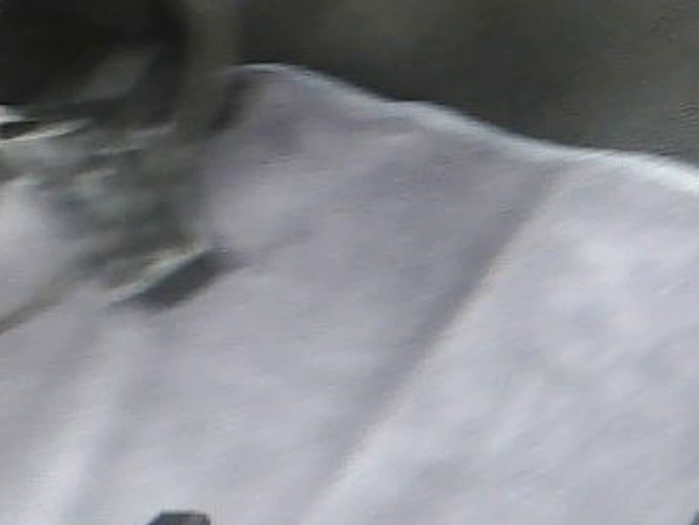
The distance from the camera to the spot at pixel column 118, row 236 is 31.1 centimetres.
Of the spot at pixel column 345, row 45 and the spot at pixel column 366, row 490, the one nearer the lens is the spot at pixel column 366, row 490.
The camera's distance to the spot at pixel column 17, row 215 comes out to 34.7 centimetres.
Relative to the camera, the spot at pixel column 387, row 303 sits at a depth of 30.1 centimetres.
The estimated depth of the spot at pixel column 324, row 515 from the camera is 28.9 centimetres.
